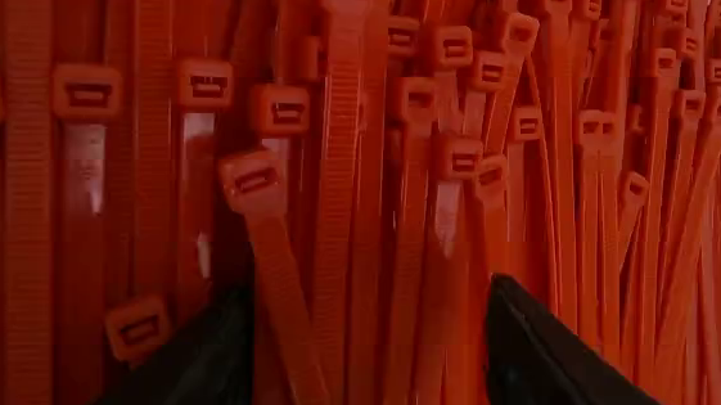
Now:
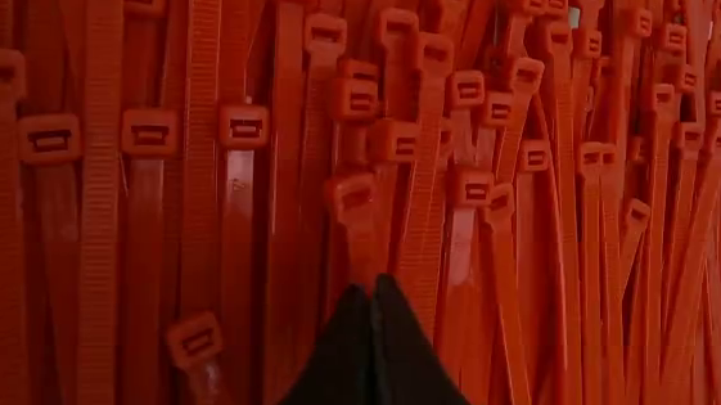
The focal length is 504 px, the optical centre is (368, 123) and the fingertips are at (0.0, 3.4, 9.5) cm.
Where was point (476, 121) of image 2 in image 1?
[464, 84]
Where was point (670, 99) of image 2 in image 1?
[671, 65]
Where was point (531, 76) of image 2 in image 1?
[525, 35]
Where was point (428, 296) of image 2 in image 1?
[410, 276]
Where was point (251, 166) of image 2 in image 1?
[211, 131]
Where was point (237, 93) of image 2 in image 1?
[196, 46]
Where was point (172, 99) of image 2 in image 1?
[117, 53]
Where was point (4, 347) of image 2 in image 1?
out of view
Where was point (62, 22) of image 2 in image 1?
out of view
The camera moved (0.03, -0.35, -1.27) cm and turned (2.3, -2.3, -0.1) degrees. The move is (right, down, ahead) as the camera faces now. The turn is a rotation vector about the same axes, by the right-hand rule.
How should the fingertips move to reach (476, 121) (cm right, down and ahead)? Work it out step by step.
Match in image 1: (464, 84)
Lens distortion: small
Corrected for the turn = (464, 84) rotated by (-2.3, 2.3, 0.1) degrees = (485, 104)
Shift in y = 104 - 121 = -17 px
Pixels from centre = 104 - 123 = -19 px
Depth = (focal length · move down - pixels from centre · move ahead) / shift = (504 · (-0.35) - (-19) · (-1.27)) / (-17) = (-176.4 - 24.13) / (-17) = -200.53 / (-17) = 11.8 cm
Right of the camera = (x - centre x) · depth / focal length = (476 - 368) · 11.8 / 504 = 2.5 cm
Down from the camera = (y - centre y) · depth / focal length = (121 - 123) · 11.8 / 504 = 0.0 cm
Offset = (right, down, depth) - fingertips = (2.5, 0.0, 11.8) - (0.0, 3.4, 9.5) = (2.5, -3.4, 2.3) cm
Between the fingers? no
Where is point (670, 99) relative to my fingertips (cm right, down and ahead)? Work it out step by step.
Match in image 1: (671, 65)
Lens distortion: small
Corrected for the turn = (671, 65) rotated by (-2.3, 2.3, 0.1) degrees = (698, 85)
Shift in x = 698 - 670 = 28 px
Pixels from centre = 698 - 368 = 330 px
Depth = (focal length · move right - pixels from centre · move ahead) / shift = (504 · 0.03 - 330 · (-1.27)) / 28 = (15.12 - (-419.1)) / 28 = 434.22 / 28 = 15.5 cm
Right of the camera = (x - centre x) · depth / focal length = (670 - 368) · 15.5 / 504 = 9.3 cm
Down from the camera = (y - centre y) · depth / focal length = (99 - 123) · 15.5 / 504 = -0.7 cm
Offset = (right, down, depth) - fingertips = (9.3, -0.7, 15.5) - (0.0, 3.4, 9.5) = (9.3, -4.1, 6.0) cm
Between the fingers? no
